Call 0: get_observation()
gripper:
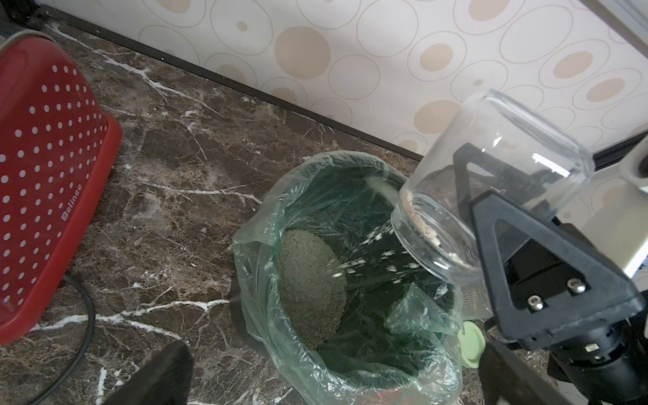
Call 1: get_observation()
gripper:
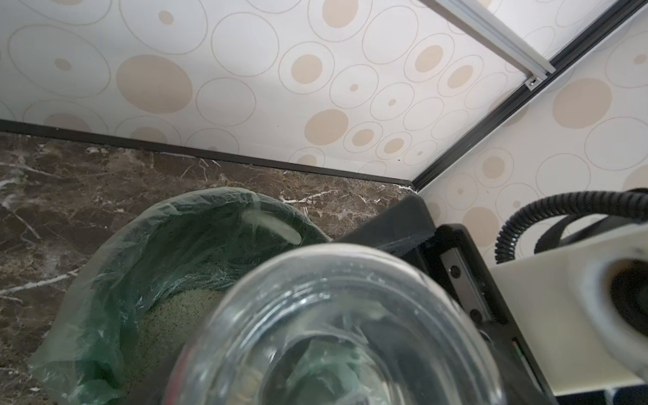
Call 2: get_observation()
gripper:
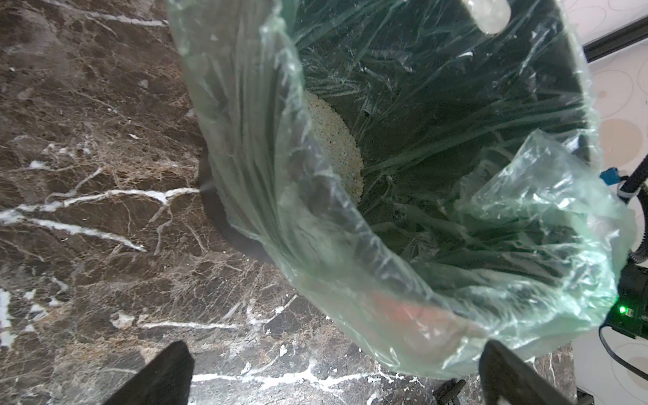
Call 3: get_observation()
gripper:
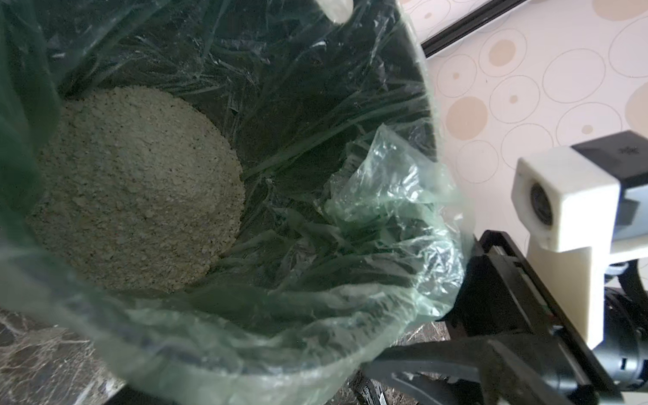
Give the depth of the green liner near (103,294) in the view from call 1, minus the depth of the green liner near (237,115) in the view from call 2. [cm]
8.4 centimeters
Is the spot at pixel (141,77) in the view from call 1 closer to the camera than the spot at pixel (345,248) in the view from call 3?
no
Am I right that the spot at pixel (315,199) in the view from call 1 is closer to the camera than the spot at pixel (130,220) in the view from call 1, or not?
no
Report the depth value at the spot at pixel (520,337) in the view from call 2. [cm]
12.0 centimeters
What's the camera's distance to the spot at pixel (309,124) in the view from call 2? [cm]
7.3 centimeters
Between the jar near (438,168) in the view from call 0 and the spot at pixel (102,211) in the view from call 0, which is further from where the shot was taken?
the spot at pixel (102,211) in the view from call 0
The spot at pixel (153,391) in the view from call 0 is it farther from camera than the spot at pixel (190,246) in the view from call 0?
no
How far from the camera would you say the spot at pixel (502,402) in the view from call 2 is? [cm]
8.1 centimeters
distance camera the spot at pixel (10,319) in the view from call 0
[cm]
30.4 centimeters
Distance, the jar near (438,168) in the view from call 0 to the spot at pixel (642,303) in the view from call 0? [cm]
11.7 centimeters
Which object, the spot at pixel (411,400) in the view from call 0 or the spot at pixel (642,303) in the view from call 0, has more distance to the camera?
the spot at pixel (411,400) in the view from call 0
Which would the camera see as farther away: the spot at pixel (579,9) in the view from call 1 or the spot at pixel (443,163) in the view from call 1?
the spot at pixel (443,163) in the view from call 1
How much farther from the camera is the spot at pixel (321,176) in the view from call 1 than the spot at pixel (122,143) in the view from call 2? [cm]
44.7 centimeters
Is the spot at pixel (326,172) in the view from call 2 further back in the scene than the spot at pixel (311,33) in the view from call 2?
no
